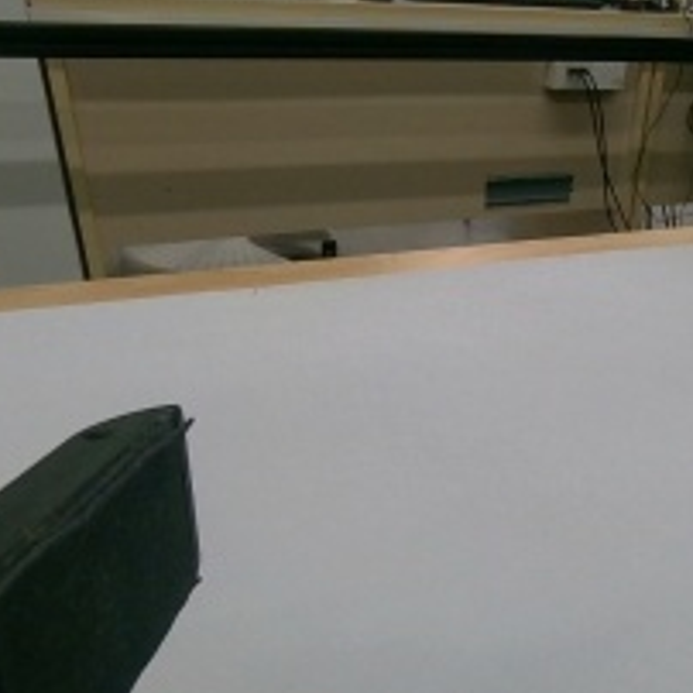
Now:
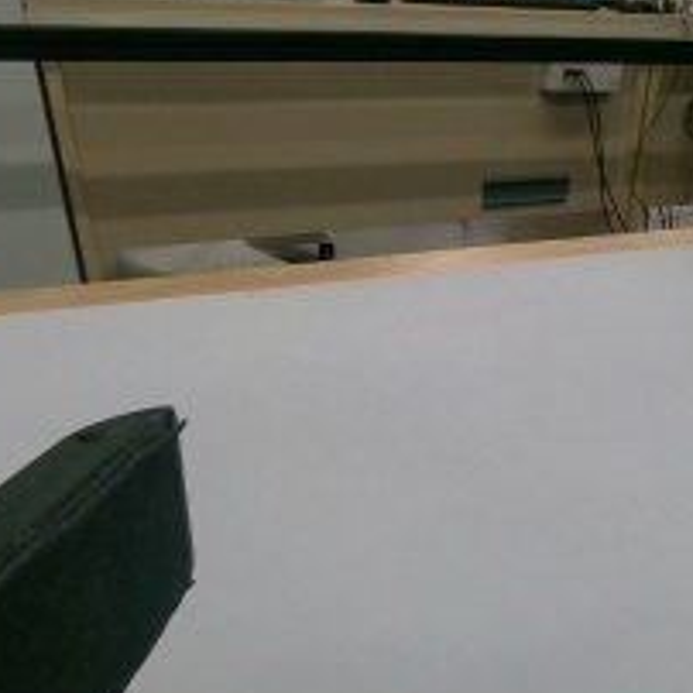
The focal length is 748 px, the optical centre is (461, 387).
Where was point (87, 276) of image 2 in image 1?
[90, 273]
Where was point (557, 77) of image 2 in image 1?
[560, 75]
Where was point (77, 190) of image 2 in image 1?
[80, 187]
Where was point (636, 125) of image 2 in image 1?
[639, 123]
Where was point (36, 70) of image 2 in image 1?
[39, 67]
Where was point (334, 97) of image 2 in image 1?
[337, 95]
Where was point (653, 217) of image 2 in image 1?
[656, 216]
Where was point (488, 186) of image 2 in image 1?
[491, 185]
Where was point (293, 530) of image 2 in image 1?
[296, 527]
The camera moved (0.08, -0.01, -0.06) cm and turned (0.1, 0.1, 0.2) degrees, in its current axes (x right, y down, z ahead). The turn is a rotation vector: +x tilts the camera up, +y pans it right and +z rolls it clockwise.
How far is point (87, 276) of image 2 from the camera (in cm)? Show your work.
Match in image 1: (90, 273)
Lens distortion: small
Corrected for the turn = (90, 273) rotated by (-0.1, -0.1, -0.2) degrees = (88, 276)
Parallax in x = 88 - 87 = 1 px, too small to triangulate
Depth by eye: about 136.6 cm
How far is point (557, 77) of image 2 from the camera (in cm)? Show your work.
Match in image 1: (560, 75)
Lens distortion: small
Corrected for the turn = (560, 75) rotated by (-0.1, -0.1, -0.2) degrees = (558, 76)
Parallax in x = 558 - 557 = 1 px, too small to triangulate
Depth by eye: about 154.0 cm
